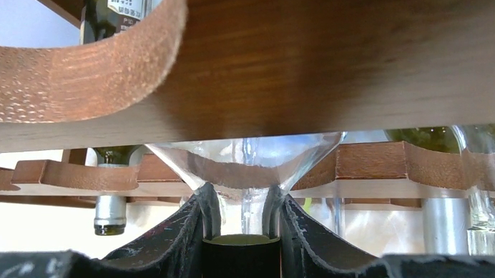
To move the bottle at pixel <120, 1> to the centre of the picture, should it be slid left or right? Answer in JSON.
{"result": "right"}
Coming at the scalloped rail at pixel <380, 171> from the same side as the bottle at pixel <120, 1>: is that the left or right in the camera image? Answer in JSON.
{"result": "left"}
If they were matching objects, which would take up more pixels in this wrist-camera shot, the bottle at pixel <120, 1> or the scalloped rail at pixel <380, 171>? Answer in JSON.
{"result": "the scalloped rail"}
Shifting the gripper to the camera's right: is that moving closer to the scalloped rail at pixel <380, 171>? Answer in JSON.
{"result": "yes"}
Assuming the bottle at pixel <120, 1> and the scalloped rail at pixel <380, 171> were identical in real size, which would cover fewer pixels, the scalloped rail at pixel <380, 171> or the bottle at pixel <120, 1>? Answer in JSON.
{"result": "the bottle"}
